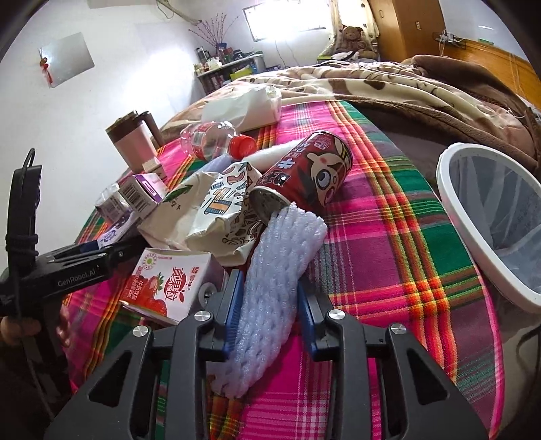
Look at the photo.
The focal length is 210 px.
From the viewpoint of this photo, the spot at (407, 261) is 116 mm away.
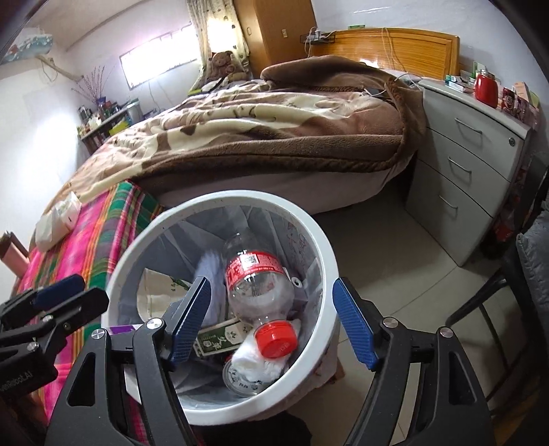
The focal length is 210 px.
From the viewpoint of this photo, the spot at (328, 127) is 508 mm away.
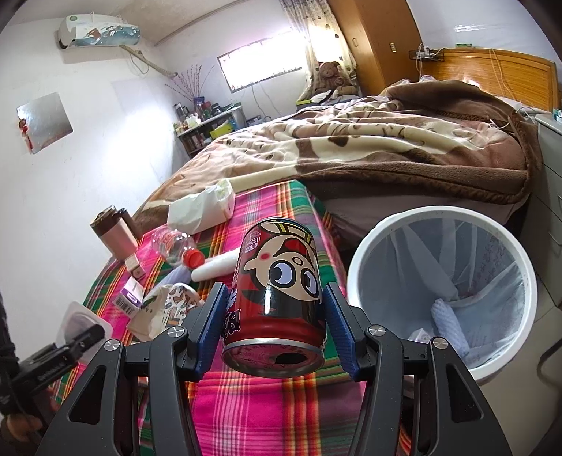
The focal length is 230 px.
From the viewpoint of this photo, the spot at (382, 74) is 1443 mm away.
